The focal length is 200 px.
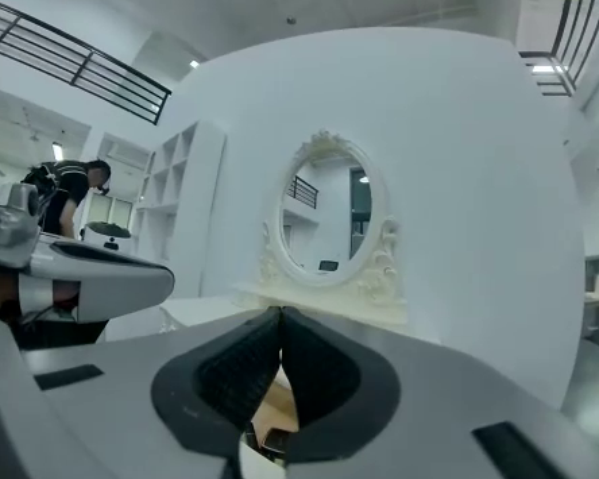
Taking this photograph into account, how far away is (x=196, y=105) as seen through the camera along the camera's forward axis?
6.138ft

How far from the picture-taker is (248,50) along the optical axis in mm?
1524

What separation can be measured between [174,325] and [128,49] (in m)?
4.897

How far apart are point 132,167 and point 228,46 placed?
357.2 centimetres

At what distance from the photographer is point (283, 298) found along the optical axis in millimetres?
798

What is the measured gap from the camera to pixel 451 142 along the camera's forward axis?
64.5 cm

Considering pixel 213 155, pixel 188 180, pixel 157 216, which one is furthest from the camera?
pixel 157 216

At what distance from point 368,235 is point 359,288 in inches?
7.69

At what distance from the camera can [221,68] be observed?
1.755 meters

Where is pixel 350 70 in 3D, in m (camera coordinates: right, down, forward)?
(0.306, -0.924, 0.900)

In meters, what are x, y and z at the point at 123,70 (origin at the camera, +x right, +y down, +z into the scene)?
(-3.042, -2.833, 2.041)

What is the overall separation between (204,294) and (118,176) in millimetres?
3925

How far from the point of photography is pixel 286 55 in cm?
119.3

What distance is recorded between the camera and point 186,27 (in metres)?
2.517

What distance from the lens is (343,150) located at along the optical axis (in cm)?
85.2

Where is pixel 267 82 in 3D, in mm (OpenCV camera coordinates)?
(-221, -1164, 1244)

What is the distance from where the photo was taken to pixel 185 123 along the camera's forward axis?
1.924 metres

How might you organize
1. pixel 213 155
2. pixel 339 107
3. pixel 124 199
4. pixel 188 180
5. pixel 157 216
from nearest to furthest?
pixel 339 107 → pixel 188 180 → pixel 213 155 → pixel 157 216 → pixel 124 199

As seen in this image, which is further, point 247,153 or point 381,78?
point 247,153

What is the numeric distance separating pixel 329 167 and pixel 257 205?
0.460 m

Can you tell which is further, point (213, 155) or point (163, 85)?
point (163, 85)

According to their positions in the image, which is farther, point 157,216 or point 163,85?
point 163,85
